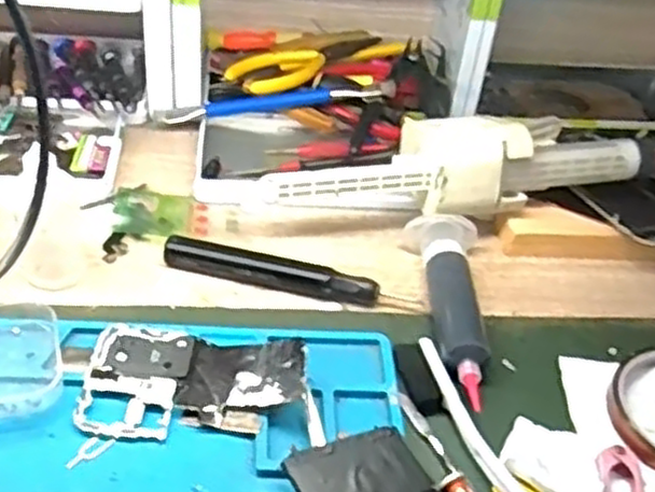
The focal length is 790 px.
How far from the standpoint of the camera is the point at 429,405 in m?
0.39

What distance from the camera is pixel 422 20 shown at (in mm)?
650

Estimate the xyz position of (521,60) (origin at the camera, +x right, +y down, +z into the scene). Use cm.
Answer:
(16.0, -15.3, 67.5)

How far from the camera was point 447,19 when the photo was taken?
0.61 meters

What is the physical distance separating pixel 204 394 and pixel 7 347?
105 millimetres

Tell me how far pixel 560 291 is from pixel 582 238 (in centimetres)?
3.9

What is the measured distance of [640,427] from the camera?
401mm

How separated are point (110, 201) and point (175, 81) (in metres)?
0.11

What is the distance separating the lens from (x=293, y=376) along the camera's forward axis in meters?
0.39

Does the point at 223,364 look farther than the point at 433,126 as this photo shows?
No

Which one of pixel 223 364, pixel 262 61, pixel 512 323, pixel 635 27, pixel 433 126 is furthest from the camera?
pixel 635 27

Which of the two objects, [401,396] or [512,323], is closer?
[401,396]

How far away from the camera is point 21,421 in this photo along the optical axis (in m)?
0.36

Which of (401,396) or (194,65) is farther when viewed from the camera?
(194,65)

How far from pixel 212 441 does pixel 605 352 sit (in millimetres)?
221

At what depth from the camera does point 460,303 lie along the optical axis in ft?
1.44

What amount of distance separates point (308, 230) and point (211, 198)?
0.221 ft

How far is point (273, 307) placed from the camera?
1.465ft

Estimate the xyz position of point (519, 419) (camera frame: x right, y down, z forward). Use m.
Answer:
(0.094, 0.085, 0.396)

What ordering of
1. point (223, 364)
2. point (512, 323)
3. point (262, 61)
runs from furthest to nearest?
1. point (262, 61)
2. point (512, 323)
3. point (223, 364)

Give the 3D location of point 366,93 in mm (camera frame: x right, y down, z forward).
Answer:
(27, -105, 555)

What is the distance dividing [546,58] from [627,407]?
35.6 centimetres

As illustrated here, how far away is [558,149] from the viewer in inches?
19.38
